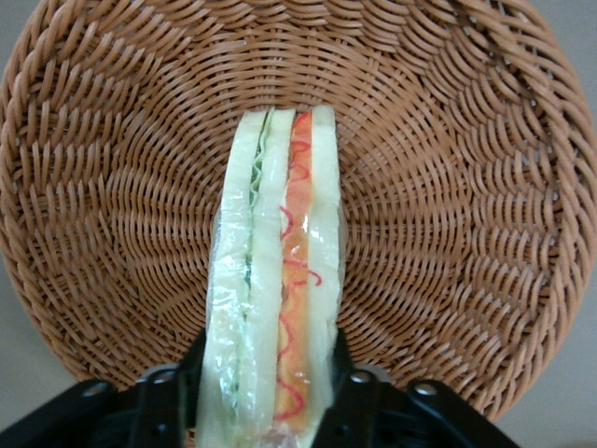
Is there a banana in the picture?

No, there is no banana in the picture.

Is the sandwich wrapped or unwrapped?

Wrapped in clear plastic.

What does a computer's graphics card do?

It produces the images that are shown on the screen.

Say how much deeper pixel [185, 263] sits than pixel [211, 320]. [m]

0.093 metres

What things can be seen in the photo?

A wrapped sandwich, a round woven basket and the black jaws of a gripper are in view.

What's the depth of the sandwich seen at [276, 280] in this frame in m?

0.140 metres

